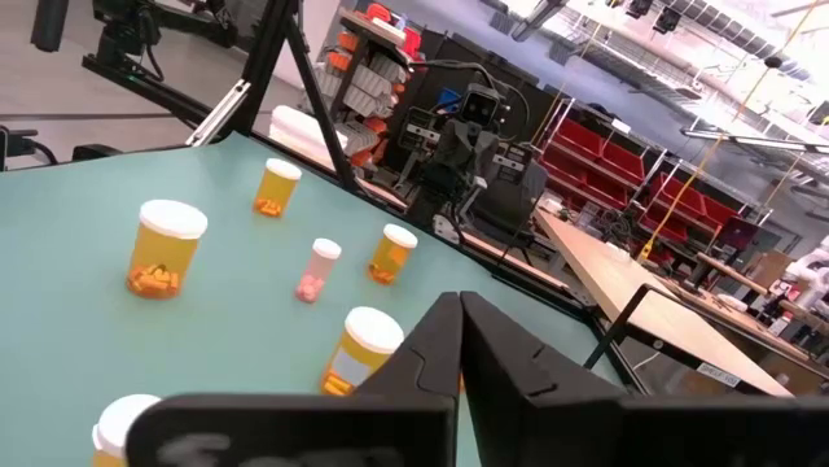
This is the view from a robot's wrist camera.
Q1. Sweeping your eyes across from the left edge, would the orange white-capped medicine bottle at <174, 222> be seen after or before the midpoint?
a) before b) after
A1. a

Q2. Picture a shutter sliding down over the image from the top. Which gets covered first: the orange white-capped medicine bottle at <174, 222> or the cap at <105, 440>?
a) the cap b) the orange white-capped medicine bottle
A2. b

